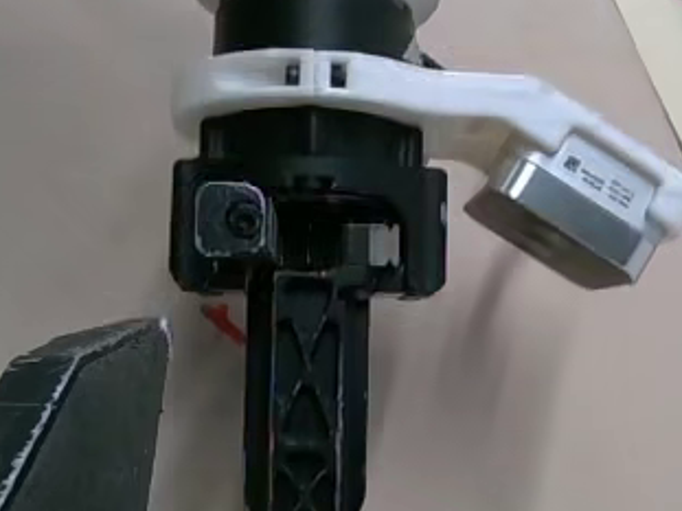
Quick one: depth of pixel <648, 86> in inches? 16.0
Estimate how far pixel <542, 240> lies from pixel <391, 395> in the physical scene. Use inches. 2.9
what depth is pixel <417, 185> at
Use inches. 7.2
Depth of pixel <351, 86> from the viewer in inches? 6.9
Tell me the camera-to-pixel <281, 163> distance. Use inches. 6.9
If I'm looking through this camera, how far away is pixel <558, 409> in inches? 10.5
